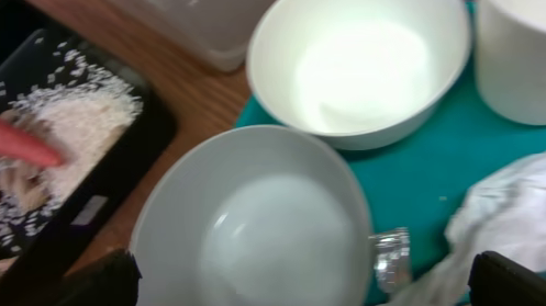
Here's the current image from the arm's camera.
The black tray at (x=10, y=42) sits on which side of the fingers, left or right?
Left

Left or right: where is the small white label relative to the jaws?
Left

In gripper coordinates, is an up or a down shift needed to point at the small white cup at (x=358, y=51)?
Up

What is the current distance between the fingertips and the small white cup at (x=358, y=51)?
7.0 inches

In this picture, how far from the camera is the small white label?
9.0 inches

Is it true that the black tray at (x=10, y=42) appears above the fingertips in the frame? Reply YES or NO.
YES

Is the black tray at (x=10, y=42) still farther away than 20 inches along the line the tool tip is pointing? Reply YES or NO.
NO

